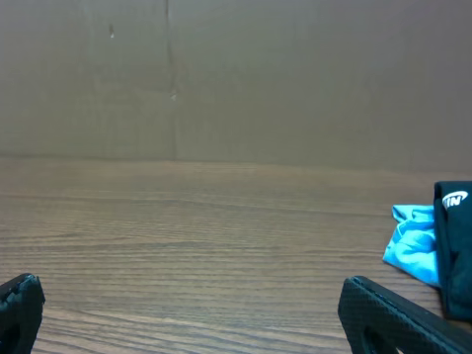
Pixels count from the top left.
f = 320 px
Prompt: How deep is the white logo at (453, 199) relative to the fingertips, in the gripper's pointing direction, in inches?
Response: Still 9.4 inches.

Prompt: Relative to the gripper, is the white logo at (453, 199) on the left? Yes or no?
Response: No.

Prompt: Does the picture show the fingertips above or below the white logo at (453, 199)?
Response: The fingertips appear below the white logo at (453, 199) in the picture.

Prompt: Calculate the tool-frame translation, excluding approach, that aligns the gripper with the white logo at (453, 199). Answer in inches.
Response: It's 11.4 inches to the right and 3.9 inches down in the gripper's frame.

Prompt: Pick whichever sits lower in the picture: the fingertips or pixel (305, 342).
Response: Pixel (305, 342) is lower in the picture.

